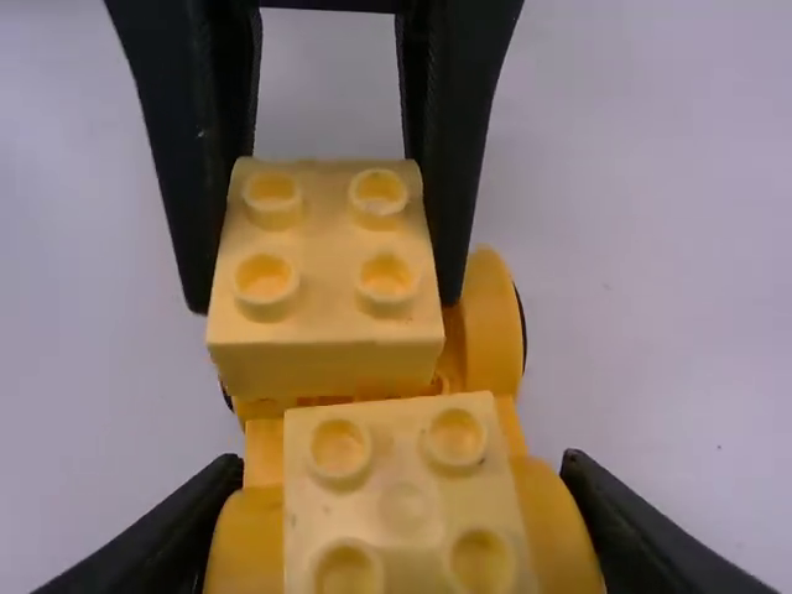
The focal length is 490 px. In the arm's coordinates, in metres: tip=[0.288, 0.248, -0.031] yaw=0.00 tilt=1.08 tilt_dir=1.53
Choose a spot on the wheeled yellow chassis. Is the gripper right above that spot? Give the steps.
Wheeled yellow chassis: at (553, 526)
Going straight down, the gripper lands at: (401, 480)
Offset right in the image ≈ 0.020 m
Offset up in the image ≈ -0.013 m
Image right, in the arm's axes = (cos(yaw), sin(yaw)) = (cos(0.00), sin(0.00)) = (1.000, 0.000)
Image up, in the arm's axes = (-sin(yaw), cos(yaw)) = (0.000, 1.000)
Move = offset right × image right + offset up × image up = 0.020 × (1.000, 0.000) + (-0.013) × (0.000, 1.000) = (0.020, -0.013) m
New position = tip + move = (0.288, 0.248) + (0.020, -0.013) = (0.308, 0.235) m
Length of the move = √(0.020² + (-0.013)²) = 0.024 m
Lined up (within 0.02 m)? 0.024 ≥ 0.02, so no
